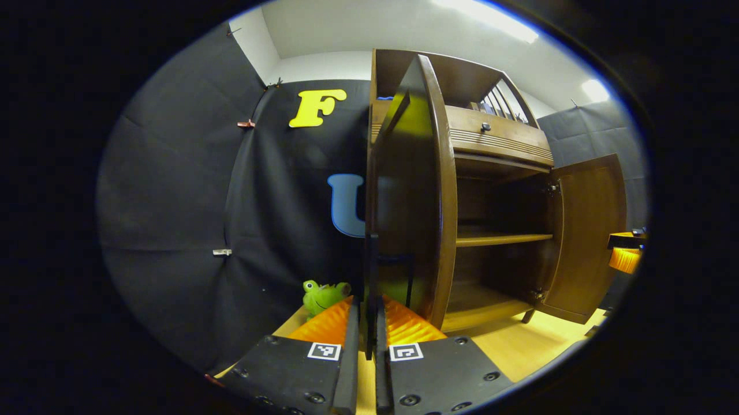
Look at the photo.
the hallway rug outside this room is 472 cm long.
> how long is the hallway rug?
the hallway rug is 472 cm long.
> The spot at 256,306 and the green frog toy located at 323,295: which one is nearer to the camera?
The green frog toy located at 323,295 is the nearer one.
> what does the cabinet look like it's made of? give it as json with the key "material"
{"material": "wood"}
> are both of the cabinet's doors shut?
no, the cabinet's doors are open.
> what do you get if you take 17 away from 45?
taking 17 away from 45 leaves 28.
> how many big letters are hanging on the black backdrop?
two letters
> Using depth, how far is the green frog toy located at 323,295 from the spot at 433,103?
Close to 529 mm.
